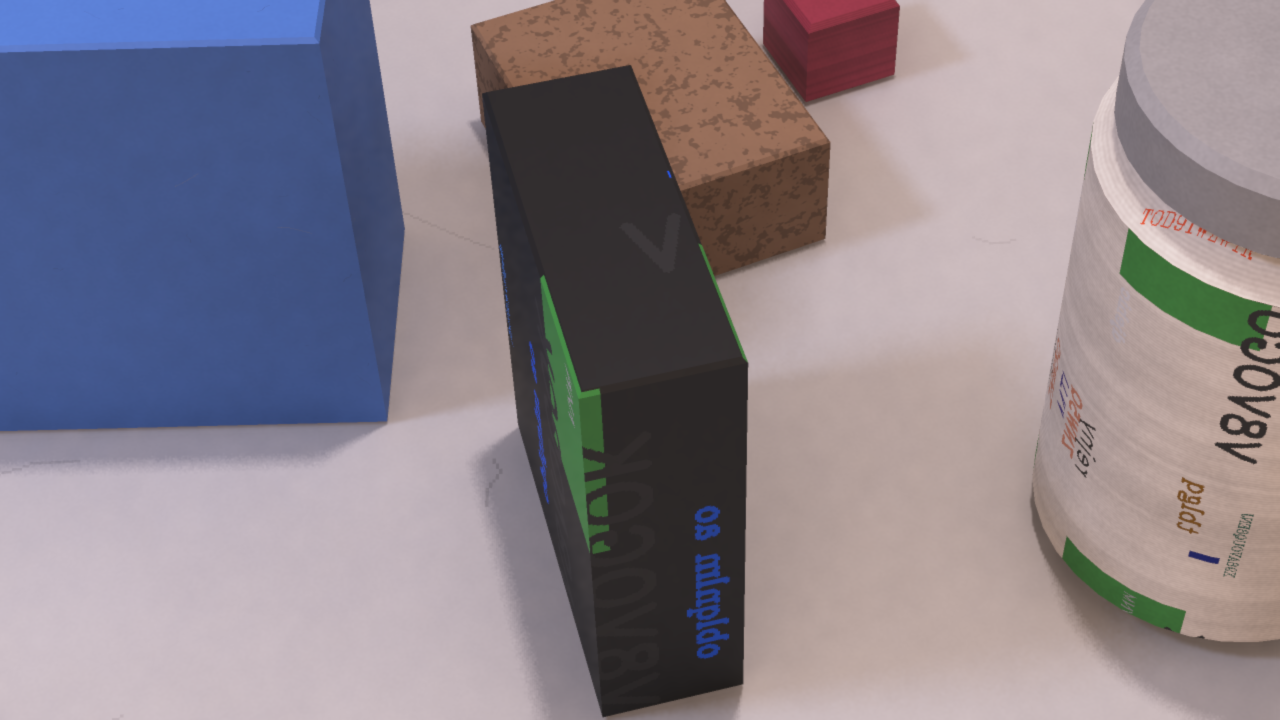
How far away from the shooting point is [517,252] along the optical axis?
13.83 inches

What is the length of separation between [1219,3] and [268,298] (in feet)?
0.577

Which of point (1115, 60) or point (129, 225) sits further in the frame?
point (1115, 60)

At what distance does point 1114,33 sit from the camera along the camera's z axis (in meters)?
0.493

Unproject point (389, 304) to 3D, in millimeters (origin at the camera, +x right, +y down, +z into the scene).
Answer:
(-50, -11, 427)

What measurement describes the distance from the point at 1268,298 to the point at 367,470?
179mm

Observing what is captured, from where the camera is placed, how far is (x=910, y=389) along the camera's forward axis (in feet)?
1.387

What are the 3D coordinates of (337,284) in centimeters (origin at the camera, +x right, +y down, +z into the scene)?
(-5.5, -1.4, 39.1)

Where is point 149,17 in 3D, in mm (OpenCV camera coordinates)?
(-81, -57, 353)

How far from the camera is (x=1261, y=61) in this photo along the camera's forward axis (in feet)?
1.044

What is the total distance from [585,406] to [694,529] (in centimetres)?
3.9

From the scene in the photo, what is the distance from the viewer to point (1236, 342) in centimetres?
32.1

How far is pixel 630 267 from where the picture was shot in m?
0.326

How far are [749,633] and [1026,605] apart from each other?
51mm

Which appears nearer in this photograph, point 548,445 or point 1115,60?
point 548,445

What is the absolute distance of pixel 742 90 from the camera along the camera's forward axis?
44.0 cm

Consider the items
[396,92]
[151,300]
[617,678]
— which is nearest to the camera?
[617,678]

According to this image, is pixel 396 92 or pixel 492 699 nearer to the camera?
pixel 492 699

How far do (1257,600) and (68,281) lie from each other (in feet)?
0.716

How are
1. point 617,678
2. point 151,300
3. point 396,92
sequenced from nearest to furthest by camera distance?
1. point 617,678
2. point 151,300
3. point 396,92

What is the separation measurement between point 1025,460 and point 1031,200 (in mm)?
72

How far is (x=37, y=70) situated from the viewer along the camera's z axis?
1.155ft

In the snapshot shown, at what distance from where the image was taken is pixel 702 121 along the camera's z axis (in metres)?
0.434
